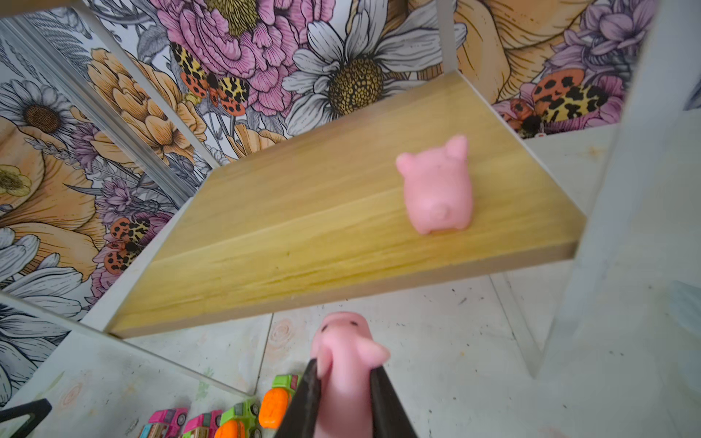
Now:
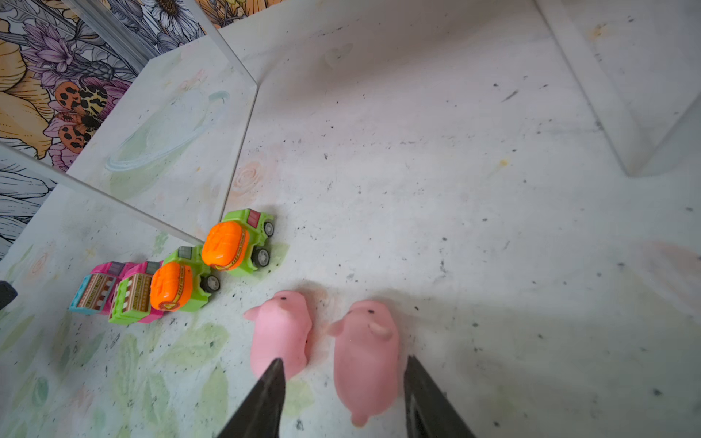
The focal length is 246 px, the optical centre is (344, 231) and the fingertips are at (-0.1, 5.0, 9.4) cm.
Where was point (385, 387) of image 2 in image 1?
out of view
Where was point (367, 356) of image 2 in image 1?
out of view
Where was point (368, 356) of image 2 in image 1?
out of view
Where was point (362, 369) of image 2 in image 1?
out of view
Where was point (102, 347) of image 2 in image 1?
out of view
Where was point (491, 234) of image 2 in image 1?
[459, 411]
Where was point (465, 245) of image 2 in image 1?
[443, 419]
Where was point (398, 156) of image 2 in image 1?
[395, 334]
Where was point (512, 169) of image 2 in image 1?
[467, 359]
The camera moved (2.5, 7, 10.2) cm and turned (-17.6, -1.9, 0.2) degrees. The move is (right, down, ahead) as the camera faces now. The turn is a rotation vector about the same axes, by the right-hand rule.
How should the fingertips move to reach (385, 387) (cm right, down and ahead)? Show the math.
Match in image 1: out of view, so can't triangulate
Depth ≈ 10.4 cm
Right of the camera ≈ 1.8 cm
Down from the camera ≈ 6.2 cm
From the fingertips = (right, down, depth) - fingertips = (1.8, 6.2, 10.4) - (-0.1, 5.0, 9.4) = (1.9, 1.2, 1.0) cm
Between the fingers? maybe
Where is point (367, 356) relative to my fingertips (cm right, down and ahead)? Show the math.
Match in image 1: out of view, so can't triangulate
Depth ≈ 10.6 cm
Right of the camera ≈ 1.0 cm
Down from the camera ≈ 5.0 cm
From the fingertips = (right, down, depth) - fingertips = (1.0, 5.0, 10.6) - (-0.1, 5.0, 9.4) = (1.1, 0.0, 1.2) cm
Between the fingers? maybe
